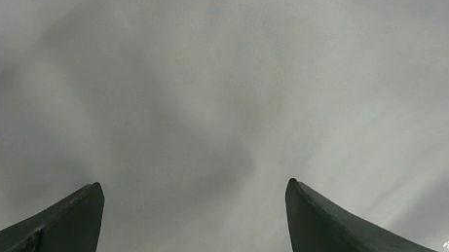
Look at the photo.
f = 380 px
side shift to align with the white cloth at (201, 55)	0.4 cm right
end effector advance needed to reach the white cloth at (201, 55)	4.2 cm
